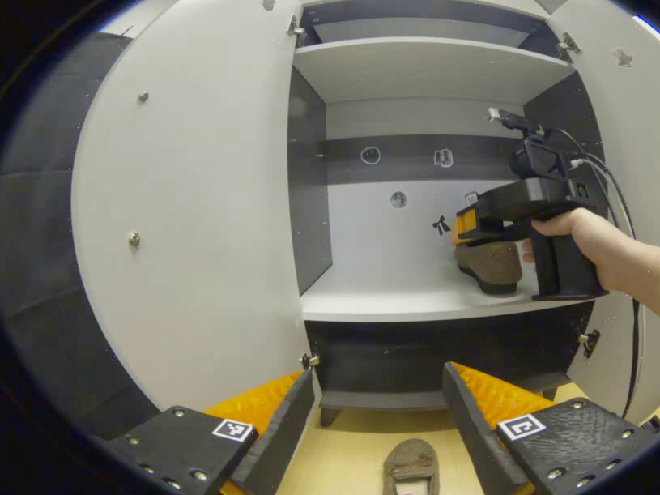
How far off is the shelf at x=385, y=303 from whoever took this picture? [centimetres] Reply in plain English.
Relative to the camera, the shelf at x=385, y=303 sits at a depth of 34.0 centimetres.
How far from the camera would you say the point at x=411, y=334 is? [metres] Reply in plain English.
The z-distance from the camera to the point at x=411, y=334 is 0.561 metres.
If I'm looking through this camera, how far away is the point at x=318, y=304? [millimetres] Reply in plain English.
The point at x=318, y=304 has a depth from the camera of 360 millimetres.
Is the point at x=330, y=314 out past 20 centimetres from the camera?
Yes
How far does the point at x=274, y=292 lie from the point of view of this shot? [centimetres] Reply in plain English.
The point at x=274, y=292 has a depth from the camera of 27.8 centimetres.
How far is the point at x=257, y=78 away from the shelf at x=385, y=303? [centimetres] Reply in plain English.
The point at x=257, y=78 and the shelf at x=385, y=303 sit about 35.2 centimetres from each other.
